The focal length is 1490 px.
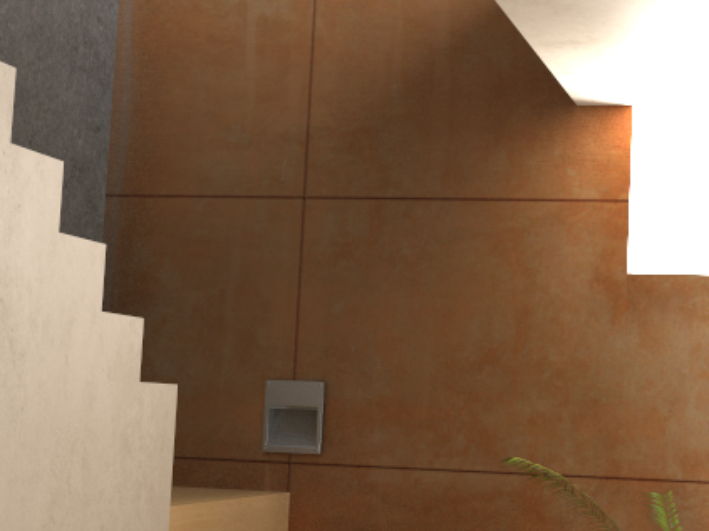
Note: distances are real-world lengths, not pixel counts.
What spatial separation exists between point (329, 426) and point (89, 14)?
176 cm

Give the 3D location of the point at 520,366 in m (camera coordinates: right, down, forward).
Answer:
(0.59, 0.36, 5.22)

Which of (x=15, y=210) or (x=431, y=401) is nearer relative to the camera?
(x=15, y=210)

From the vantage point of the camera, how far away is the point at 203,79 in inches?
225

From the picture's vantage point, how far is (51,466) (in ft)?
12.6

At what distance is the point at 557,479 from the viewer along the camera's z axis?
5136mm

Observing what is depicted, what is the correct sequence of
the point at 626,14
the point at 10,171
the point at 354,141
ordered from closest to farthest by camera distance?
the point at 10,171
the point at 626,14
the point at 354,141

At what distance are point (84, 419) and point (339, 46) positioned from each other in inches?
82.3

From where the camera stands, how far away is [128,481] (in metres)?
4.24

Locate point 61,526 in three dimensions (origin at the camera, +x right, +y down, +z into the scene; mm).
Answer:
(-737, 664, 3892)

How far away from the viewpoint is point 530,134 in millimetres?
5301

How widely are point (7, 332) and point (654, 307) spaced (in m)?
2.36

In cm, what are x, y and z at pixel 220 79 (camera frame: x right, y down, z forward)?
(-50, -70, 570)

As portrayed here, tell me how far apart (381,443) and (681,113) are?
161 centimetres

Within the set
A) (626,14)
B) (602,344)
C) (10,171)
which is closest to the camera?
(10,171)

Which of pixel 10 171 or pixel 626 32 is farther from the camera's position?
pixel 626 32

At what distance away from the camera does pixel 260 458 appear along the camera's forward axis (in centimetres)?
548

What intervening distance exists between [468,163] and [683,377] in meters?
1.09

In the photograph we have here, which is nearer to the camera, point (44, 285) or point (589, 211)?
point (44, 285)

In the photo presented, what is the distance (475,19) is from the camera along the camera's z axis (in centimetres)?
541

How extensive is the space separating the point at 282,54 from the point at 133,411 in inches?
73.0

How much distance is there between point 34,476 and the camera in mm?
3763

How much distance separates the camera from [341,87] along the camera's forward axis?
18.2 feet
